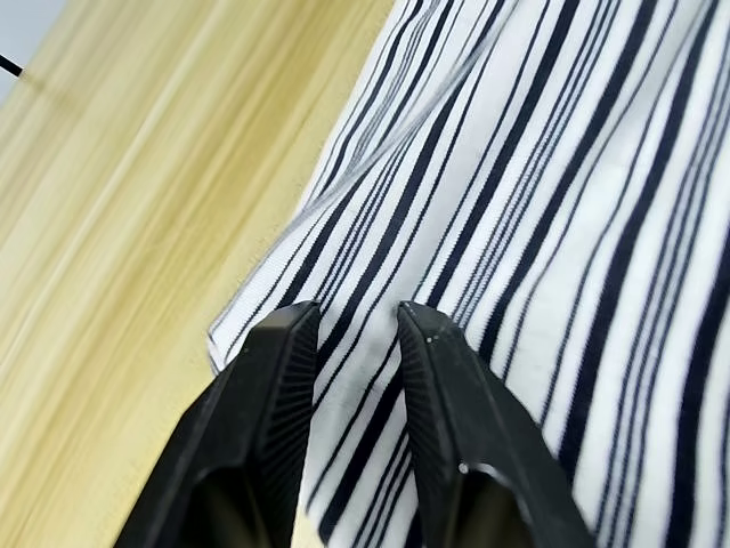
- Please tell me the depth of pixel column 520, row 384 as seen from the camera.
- around 3.2 inches
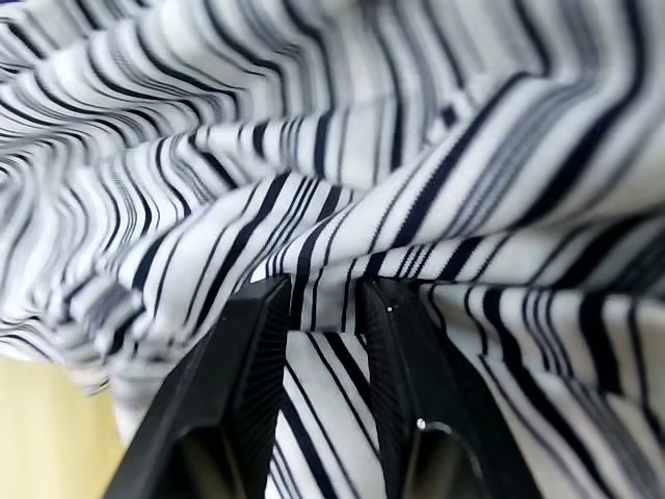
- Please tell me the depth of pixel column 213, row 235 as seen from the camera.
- around 4.2 inches
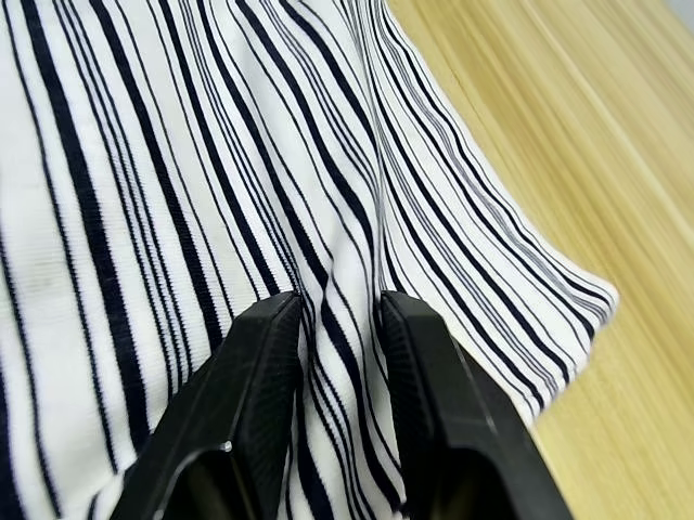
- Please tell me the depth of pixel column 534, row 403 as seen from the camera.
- around 4.7 inches
